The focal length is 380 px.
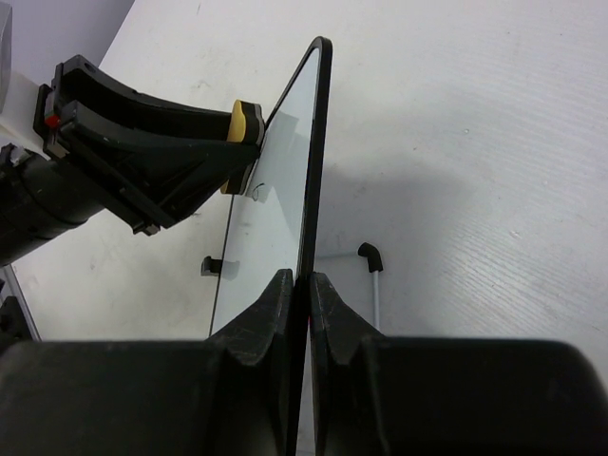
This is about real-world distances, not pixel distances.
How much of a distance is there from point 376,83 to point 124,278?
1.181 ft

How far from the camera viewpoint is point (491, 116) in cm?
26.8

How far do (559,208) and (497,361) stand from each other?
247 millimetres

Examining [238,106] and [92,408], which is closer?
[92,408]

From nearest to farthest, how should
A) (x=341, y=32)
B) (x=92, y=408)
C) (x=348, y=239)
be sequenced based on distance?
1. (x=92, y=408)
2. (x=348, y=239)
3. (x=341, y=32)

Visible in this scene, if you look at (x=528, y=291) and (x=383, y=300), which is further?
(x=383, y=300)

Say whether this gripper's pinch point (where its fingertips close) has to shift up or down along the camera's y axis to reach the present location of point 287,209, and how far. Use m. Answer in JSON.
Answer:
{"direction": "up", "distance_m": 0.027}

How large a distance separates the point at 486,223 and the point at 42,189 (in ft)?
0.947

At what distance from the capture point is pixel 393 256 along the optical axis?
281 mm

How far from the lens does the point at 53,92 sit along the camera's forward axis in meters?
0.216

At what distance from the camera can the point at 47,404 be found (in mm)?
31

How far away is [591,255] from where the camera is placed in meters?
0.217

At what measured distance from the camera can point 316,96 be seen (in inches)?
6.46

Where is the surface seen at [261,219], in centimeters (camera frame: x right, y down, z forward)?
(-2.3, -0.4, 21.8)

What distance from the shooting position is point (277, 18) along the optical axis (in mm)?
422

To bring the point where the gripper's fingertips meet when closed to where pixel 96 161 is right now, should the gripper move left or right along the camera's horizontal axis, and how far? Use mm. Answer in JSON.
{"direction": "left", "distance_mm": 114}

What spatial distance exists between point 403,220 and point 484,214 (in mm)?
57

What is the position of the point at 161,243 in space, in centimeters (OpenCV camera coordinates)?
(-16.1, 2.0, 43.0)

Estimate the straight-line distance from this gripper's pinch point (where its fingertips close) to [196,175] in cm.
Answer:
14.1

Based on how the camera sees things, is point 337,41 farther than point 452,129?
Yes

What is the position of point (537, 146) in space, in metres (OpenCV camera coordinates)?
(0.157, -0.053, 0.247)

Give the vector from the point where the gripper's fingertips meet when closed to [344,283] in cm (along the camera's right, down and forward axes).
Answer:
(3.6, 2.6, 14.7)

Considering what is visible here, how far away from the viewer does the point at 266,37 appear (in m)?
0.423

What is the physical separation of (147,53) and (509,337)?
591 mm

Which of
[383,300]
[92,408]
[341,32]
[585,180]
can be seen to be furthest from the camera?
[341,32]

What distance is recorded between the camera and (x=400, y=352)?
1.29 inches

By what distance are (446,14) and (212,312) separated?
1.105ft
